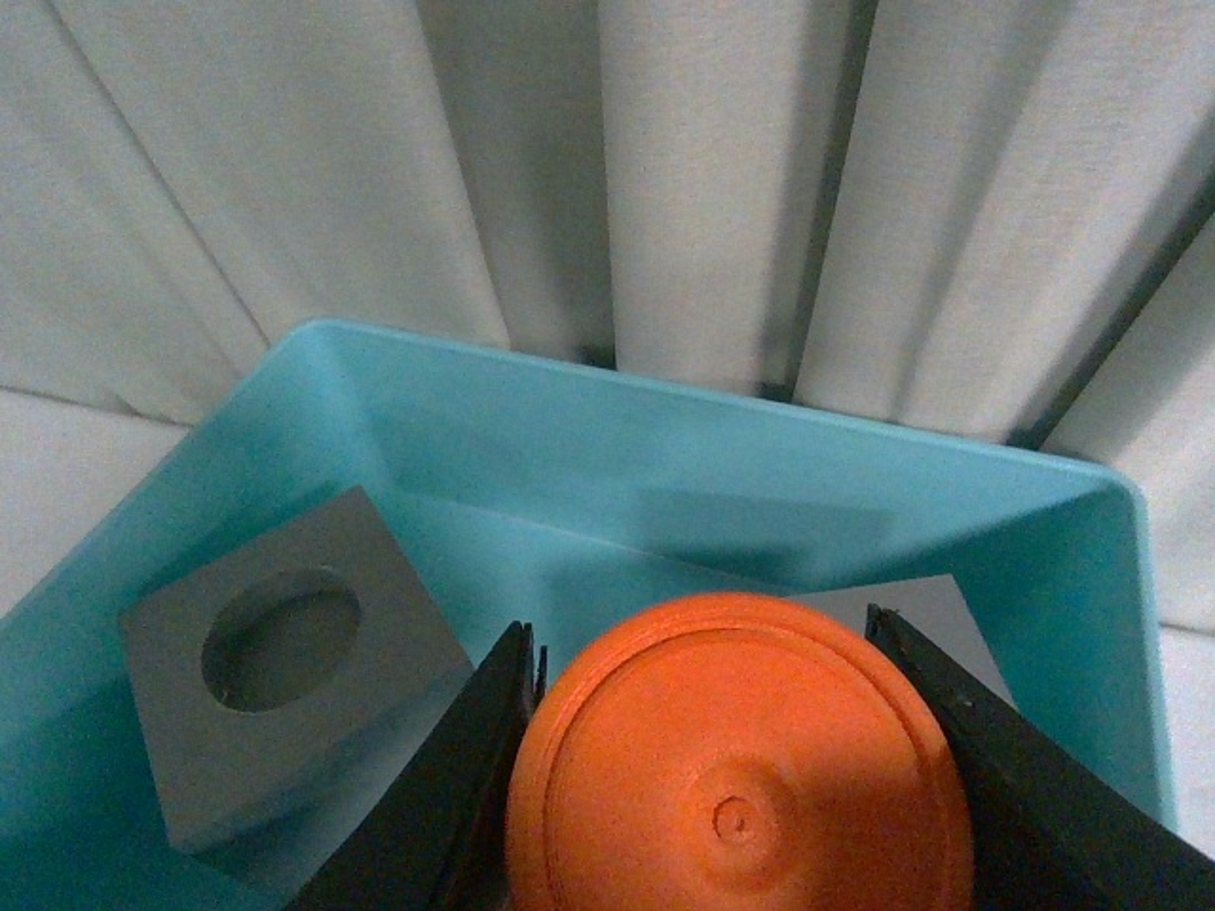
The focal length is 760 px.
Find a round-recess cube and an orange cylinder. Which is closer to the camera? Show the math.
Round-recess cube: at (285, 672), depth ≈ 23.5 cm
Orange cylinder: at (741, 762), depth ≈ 7.7 cm
Depths: 7.7 < 23.5
Closer to the camera: orange cylinder
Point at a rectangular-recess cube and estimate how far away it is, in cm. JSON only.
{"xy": [940, 617], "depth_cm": 22.2}
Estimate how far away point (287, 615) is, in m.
0.252
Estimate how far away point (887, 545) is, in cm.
28.1
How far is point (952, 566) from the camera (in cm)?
27.6
